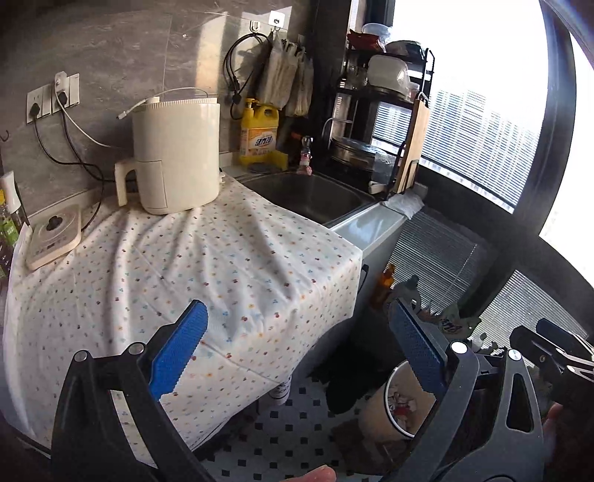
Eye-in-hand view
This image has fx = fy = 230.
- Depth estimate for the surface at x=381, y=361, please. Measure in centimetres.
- 104.9 cm
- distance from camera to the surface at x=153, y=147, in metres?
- 0.361 m
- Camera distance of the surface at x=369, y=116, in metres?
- 0.842 m
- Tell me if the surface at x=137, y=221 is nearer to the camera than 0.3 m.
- no
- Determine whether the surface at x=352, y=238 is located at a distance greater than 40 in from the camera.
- no
